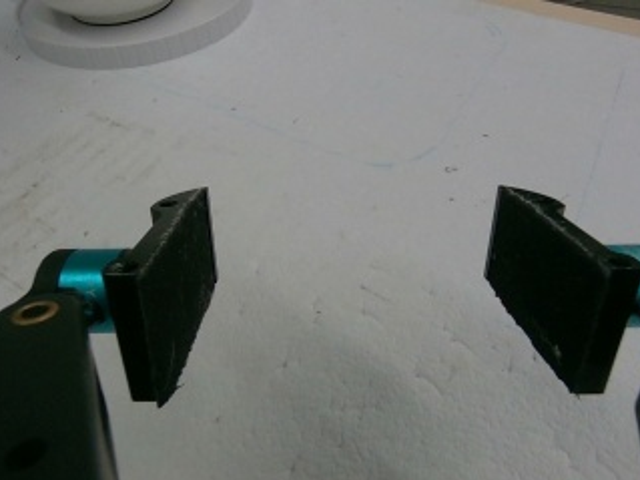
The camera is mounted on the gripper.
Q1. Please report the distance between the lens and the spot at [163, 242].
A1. 0.083m

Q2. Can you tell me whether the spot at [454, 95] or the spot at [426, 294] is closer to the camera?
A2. the spot at [426, 294]

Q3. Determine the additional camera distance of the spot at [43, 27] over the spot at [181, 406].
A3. 0.148m

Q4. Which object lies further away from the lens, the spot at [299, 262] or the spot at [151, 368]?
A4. the spot at [299, 262]

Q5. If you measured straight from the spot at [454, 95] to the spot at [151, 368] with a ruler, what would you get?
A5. 0.230m

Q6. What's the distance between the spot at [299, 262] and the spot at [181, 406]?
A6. 0.070m

